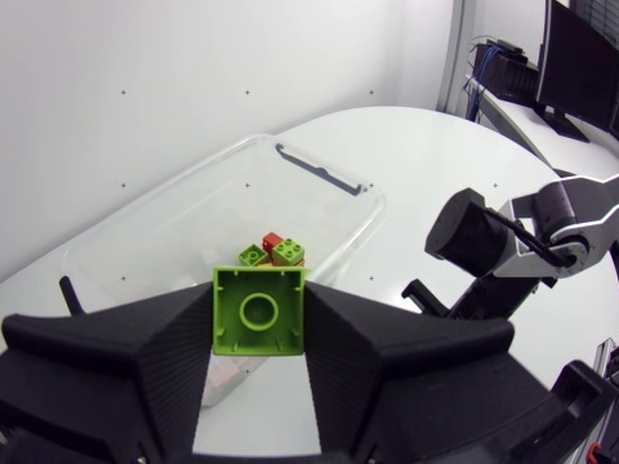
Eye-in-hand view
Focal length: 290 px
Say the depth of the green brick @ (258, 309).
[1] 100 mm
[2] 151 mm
1
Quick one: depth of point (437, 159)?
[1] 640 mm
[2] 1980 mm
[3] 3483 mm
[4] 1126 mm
1
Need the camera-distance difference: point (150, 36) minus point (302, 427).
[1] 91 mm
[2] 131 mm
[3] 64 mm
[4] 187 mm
3
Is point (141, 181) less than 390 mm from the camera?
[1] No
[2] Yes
1
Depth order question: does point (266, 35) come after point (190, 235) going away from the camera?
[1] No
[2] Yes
2
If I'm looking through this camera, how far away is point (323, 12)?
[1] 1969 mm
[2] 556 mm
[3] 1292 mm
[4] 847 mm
2
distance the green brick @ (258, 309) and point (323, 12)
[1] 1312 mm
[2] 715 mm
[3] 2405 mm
2
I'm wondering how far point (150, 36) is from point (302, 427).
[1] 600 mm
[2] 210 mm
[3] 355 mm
1
